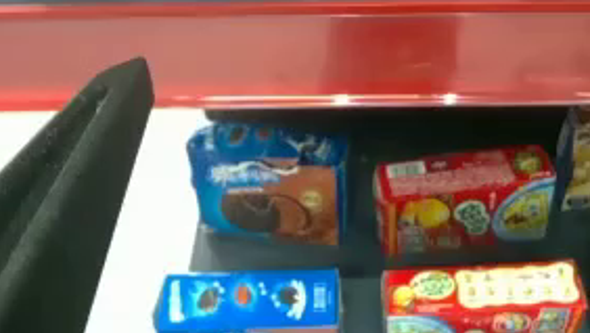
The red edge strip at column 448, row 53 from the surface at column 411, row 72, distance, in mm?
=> The estimated distance from the surface at column 411, row 72 to the red edge strip at column 448, row 53 is 16 mm.
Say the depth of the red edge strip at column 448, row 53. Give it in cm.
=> The camera sees the red edge strip at column 448, row 53 at a depth of 25.1 cm.
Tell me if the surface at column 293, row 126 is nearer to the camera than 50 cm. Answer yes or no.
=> no
